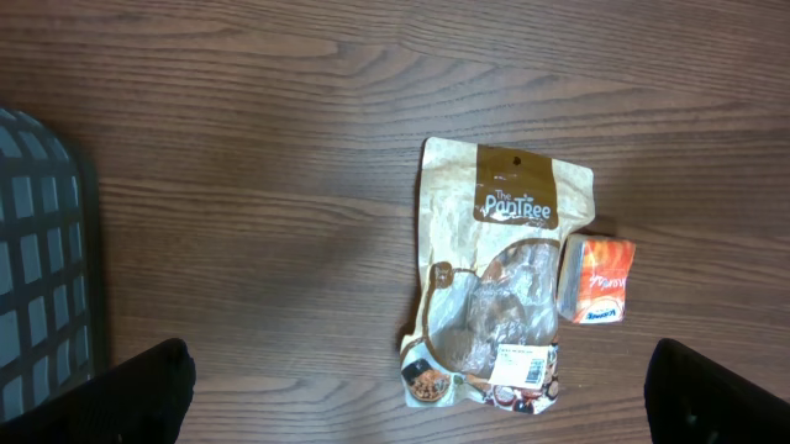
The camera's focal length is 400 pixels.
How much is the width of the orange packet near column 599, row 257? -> Around 2.1 inches across.
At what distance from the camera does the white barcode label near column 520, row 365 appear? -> Roughly 13.2 inches from the viewpoint.
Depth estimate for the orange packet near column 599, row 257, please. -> 13.1 inches.
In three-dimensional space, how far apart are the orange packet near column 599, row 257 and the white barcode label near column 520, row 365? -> I'd say 4.4 inches.
